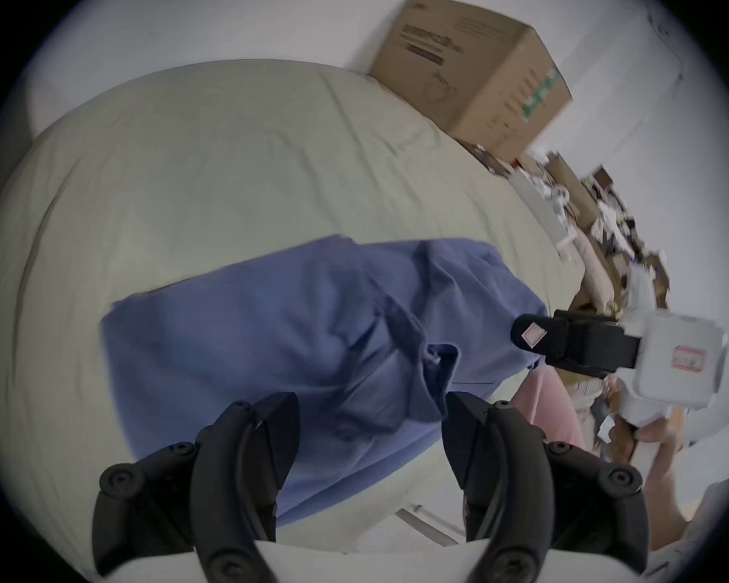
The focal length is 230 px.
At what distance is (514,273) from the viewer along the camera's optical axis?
1.091 ft

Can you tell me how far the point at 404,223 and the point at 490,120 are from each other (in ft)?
2.26

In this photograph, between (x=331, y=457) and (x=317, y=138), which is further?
(x=317, y=138)

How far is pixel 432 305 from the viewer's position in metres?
0.21

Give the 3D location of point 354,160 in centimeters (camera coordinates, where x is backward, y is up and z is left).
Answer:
(-29.8, 18.6, 1.5)

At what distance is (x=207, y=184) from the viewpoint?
0.629ft

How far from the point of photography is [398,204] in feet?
0.94

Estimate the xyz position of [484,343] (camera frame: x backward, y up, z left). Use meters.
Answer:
(-0.199, -0.049, -0.115)

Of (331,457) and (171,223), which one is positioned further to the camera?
(171,223)

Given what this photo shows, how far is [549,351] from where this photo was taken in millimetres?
159

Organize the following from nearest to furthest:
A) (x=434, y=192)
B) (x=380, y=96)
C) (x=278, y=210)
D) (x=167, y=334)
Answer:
(x=167, y=334), (x=278, y=210), (x=434, y=192), (x=380, y=96)

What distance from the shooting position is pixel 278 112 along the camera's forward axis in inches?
11.92

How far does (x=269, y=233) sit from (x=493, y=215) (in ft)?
1.34

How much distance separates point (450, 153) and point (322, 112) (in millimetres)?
319

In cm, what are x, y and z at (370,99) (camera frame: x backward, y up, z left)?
(-49.7, 52.8, -1.3)

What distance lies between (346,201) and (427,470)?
28.1 cm

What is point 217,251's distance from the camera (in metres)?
0.17

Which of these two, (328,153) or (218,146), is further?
(328,153)

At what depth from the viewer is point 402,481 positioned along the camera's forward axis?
0.14 meters

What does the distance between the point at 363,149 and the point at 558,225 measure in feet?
2.06

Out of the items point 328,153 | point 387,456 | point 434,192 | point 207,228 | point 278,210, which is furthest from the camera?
point 434,192

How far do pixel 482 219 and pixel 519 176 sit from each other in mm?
454

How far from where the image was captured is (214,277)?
0.506 feet
